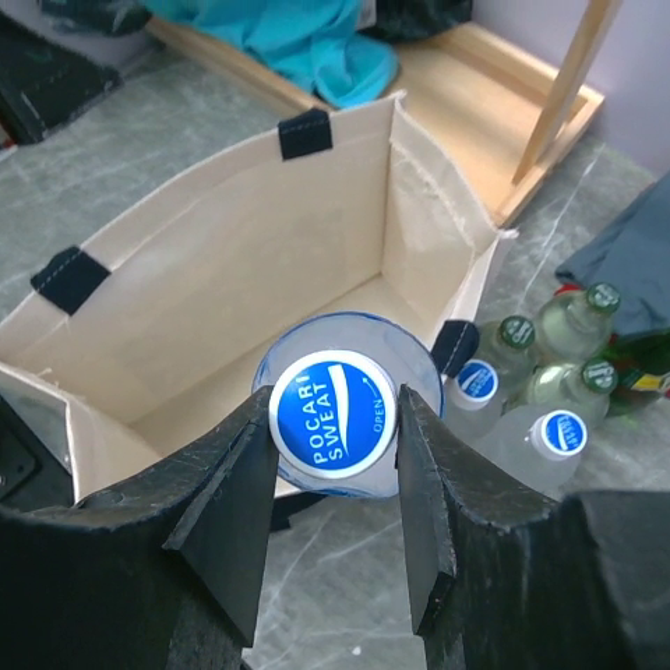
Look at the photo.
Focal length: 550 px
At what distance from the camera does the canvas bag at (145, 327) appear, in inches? approximately 17.0 in
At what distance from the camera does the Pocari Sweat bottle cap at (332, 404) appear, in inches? approximately 5.0 in
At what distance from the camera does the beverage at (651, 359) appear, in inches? approximately 17.6 in
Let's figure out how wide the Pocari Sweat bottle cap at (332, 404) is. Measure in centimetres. approximately 2.9 cm
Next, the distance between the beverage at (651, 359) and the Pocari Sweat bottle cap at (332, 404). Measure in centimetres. approximately 40.6 cm
